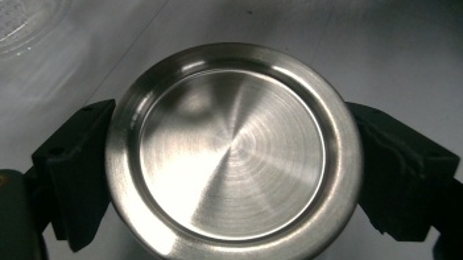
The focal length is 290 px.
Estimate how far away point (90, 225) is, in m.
0.079
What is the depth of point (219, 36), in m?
0.160
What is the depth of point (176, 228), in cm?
6.9
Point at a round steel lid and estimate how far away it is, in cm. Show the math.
Position in the image: (234, 148)
Edge pixels: (107, 162), (360, 162)
Size in the image = 360 - 107 = 253 px
Physical size ~ 6.7 cm
Distance from the camera = focal length * physical size / size in the image = 290 * 6.7 / 253 = 7.7 cm
